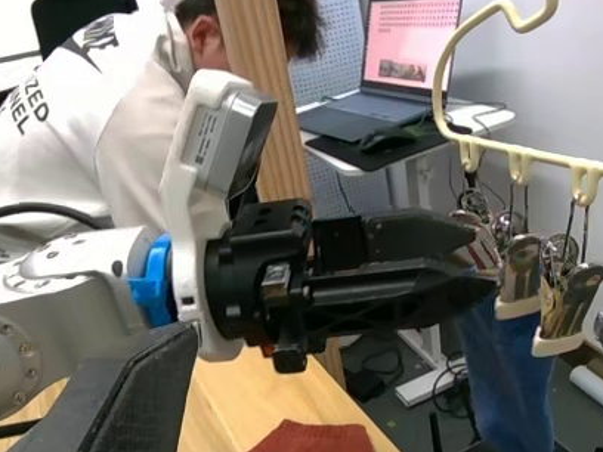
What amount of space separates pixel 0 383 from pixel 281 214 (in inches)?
5.23

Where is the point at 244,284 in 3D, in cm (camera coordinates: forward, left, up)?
(23.6, 2.3, -2.4)

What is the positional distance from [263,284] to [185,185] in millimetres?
52

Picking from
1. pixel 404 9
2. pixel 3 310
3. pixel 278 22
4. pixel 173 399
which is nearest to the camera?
pixel 173 399

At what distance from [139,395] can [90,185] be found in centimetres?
88.0

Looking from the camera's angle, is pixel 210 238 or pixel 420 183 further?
pixel 420 183

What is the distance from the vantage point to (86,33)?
96.9 centimetres

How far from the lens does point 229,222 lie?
254mm

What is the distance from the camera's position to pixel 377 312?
223mm

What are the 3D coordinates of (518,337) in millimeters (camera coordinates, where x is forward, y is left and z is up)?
(249, -97, -50)

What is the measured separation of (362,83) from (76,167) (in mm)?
856

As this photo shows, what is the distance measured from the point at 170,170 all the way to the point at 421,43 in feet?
3.934

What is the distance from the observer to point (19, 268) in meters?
0.262

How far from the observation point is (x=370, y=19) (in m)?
1.493

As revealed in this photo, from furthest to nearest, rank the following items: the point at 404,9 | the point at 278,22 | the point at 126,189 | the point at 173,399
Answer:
the point at 404,9, the point at 126,189, the point at 278,22, the point at 173,399

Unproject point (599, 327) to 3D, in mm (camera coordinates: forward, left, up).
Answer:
(103, -56, -19)

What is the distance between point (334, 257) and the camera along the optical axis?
268 mm

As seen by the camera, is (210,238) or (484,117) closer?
(210,238)

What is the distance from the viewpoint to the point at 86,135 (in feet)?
2.872

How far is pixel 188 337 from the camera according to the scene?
9.7 centimetres

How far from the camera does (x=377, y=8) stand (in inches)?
57.67

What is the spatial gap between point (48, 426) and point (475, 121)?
1178 millimetres

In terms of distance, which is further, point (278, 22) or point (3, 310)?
point (278, 22)
